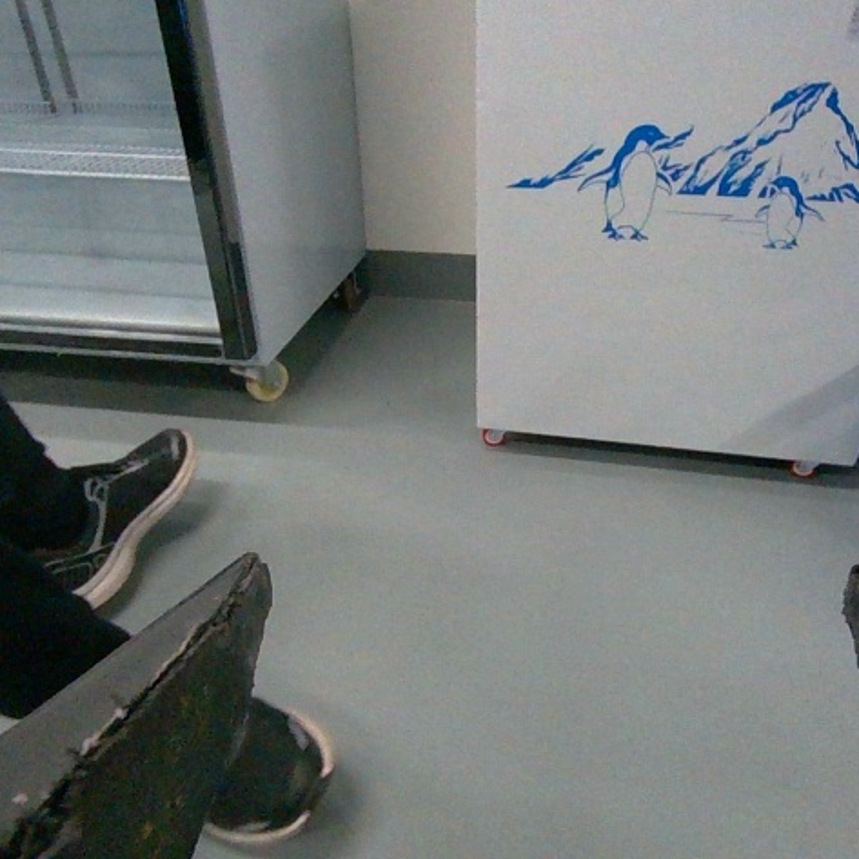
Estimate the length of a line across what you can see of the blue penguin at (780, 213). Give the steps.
Actual span ≈ 6.2 cm
Endpoints: (763, 190), (796, 235)
Span in pixels = √((796 - 763)² + (235 - 190)²) = 56 px
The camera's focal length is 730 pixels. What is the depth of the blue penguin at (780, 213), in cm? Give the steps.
Distance from the camera = focal length · actual span / span in pixels = 730 · 6.2 / 56 = 80.8 cm
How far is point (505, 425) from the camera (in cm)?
97.0
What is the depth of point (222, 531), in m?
0.881
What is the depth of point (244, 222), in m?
0.872
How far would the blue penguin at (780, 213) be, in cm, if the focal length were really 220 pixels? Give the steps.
Distance from the camera = focal length · actual span / span in pixels = 220 · 6.2 / 56 = 24.4 cm
